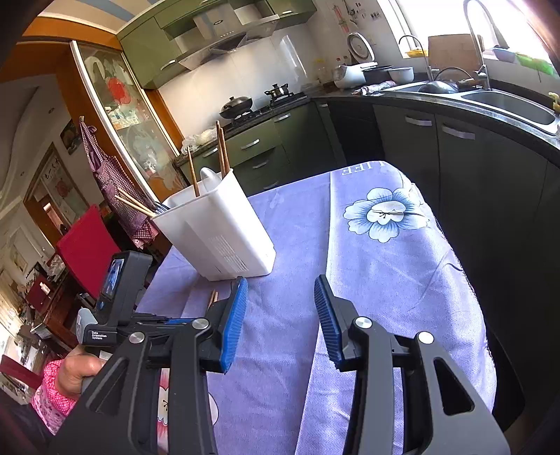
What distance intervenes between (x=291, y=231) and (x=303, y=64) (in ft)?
7.427

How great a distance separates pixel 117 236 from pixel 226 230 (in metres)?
2.498

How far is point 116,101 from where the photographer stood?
1015mm

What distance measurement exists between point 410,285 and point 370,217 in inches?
5.67

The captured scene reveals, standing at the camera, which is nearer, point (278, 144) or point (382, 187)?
point (382, 187)

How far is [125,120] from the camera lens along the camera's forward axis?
3.630ft

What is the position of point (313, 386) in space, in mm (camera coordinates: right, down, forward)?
(34, 154, 171)

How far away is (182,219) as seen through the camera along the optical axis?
26.9cm

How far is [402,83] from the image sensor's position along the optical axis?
0.785m

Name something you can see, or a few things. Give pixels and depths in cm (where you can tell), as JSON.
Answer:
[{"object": "red chair", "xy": [83, 248]}, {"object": "holder", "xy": [217, 230], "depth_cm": 27.2}, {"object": "sink", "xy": [507, 102]}]

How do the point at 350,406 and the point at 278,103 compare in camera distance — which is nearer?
the point at 350,406

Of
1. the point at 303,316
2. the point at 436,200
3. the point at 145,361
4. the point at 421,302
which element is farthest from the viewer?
the point at 436,200

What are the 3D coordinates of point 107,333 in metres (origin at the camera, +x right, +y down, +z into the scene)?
(-0.159, 0.095, 0.136)

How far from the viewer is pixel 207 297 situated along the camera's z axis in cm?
33.9

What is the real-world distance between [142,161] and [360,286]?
1.547m

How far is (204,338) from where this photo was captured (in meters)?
0.072

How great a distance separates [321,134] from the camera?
1691mm

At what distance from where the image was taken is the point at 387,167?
416 mm
